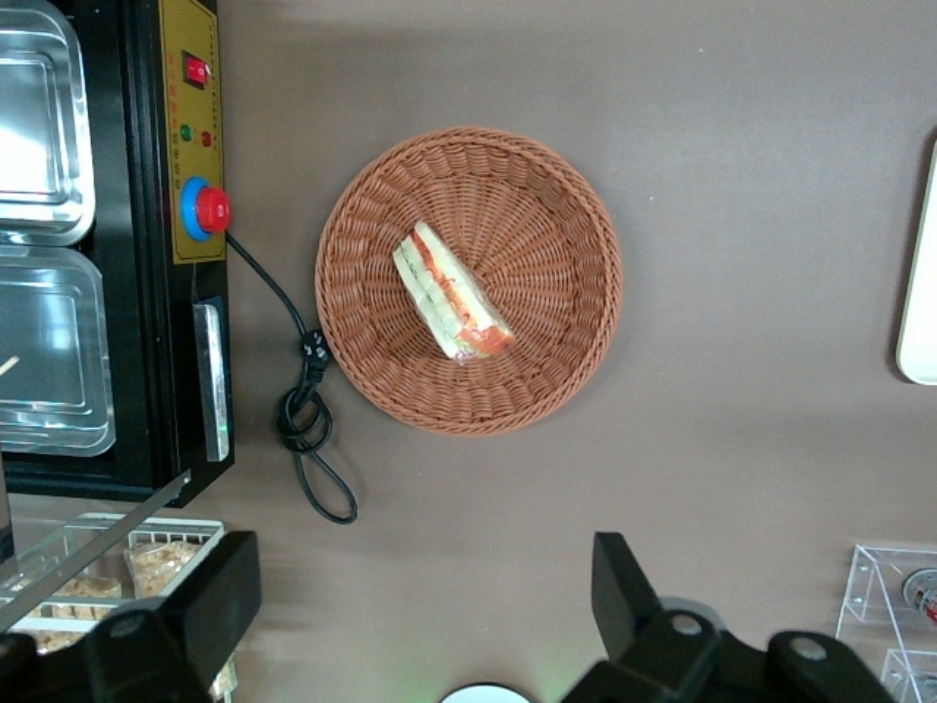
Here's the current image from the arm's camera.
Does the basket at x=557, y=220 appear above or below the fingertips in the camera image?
above
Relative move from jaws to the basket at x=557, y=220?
right 0.10 m, up 0.12 m, forward 0.42 m
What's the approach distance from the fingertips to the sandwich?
~0.35 m
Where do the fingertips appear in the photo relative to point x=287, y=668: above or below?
above
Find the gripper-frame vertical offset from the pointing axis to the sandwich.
up 0.05 m
